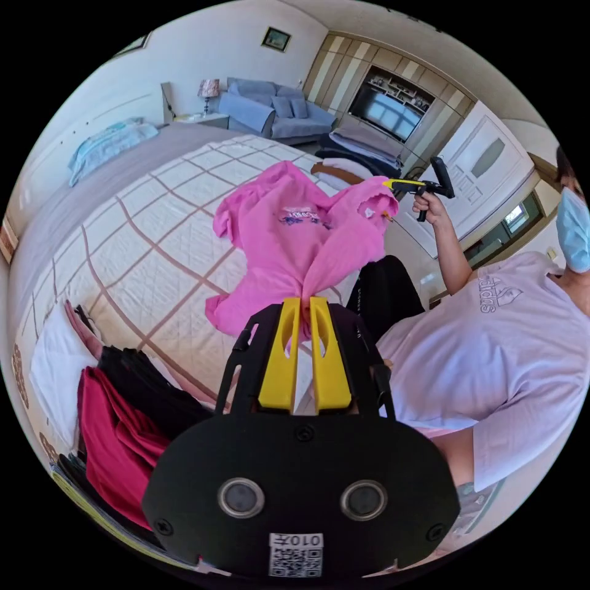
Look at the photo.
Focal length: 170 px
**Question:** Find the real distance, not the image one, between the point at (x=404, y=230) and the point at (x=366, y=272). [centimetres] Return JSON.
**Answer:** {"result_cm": 217.7}

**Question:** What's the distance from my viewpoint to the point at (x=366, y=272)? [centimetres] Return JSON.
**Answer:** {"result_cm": 68.0}

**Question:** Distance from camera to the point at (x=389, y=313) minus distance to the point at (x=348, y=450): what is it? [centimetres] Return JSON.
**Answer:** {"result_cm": 52.9}

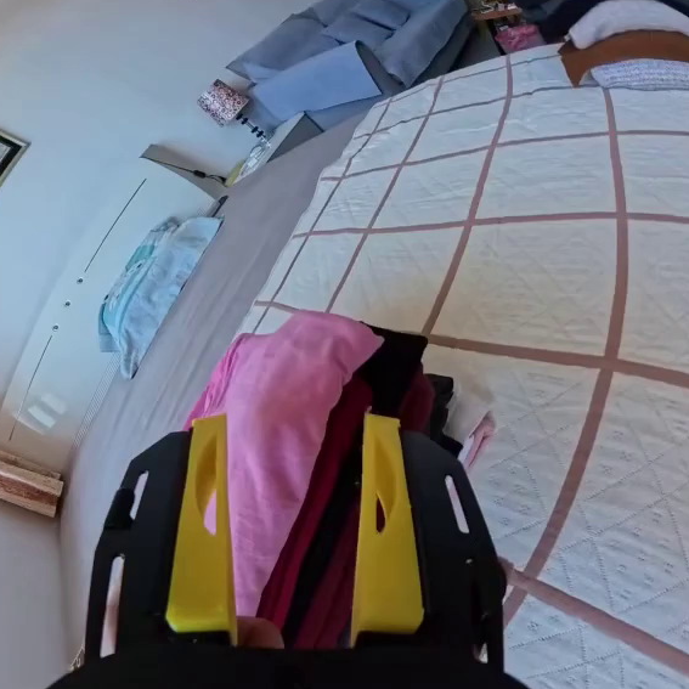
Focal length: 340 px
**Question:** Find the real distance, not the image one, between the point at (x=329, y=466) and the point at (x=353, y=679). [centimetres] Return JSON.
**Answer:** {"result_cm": 15.3}

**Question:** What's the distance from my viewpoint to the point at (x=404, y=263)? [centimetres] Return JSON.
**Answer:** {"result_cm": 50.1}

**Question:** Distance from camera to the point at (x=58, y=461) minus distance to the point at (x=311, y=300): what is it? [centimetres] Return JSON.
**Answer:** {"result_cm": 76.2}

